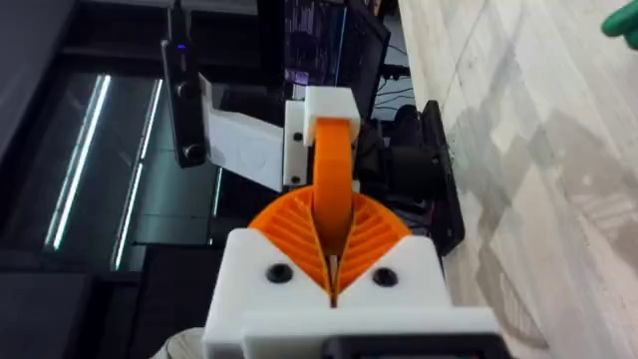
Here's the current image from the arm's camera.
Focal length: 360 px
depth of the surface at (179, 214)
Round it. Don't use digits. Two hundred ninety centimetres
Guess how far the surface at (195, 273) is from the lens. Round it. Don't use digits. One hundred seventy-eight centimetres
Is the surface at (69, 237) out past 500 centimetres from the camera? (yes/no) No
What's the depth to the surface at (326, 94)? Round it. Don't use digits. Twenty-three centimetres
Tell me the distance between the camera and the surface at (322, 35). Round it. Don't use digits. One hundred twelve centimetres
Calculate the distance from the surface at (326, 94) to the surface at (103, 30). Round it. Don't use digits. Three hundred fifty-eight centimetres
